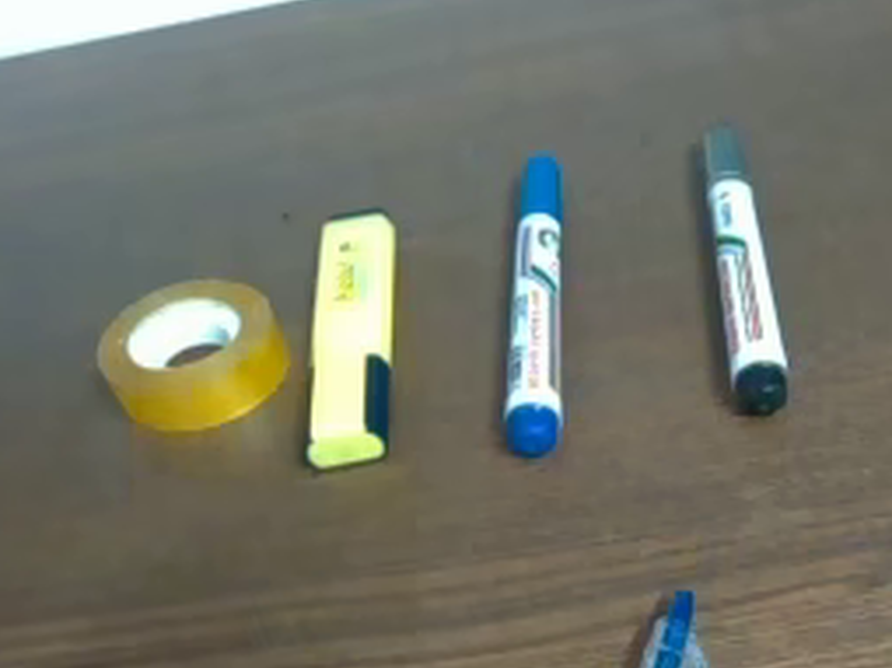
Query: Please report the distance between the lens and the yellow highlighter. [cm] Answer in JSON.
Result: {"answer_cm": 36.8}
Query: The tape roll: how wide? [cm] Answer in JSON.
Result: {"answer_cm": 5.2}
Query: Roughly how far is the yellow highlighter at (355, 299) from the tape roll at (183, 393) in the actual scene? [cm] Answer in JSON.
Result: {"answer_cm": 6.1}
